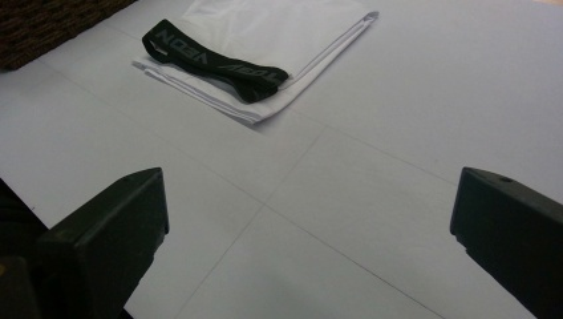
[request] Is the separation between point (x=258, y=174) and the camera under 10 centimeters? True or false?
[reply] false
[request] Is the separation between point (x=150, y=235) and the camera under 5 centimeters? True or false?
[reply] false
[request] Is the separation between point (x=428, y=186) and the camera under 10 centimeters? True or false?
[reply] false
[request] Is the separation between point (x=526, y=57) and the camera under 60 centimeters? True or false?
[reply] true
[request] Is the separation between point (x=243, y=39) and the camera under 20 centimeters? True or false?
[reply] false
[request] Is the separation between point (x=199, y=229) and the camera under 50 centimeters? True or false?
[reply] true
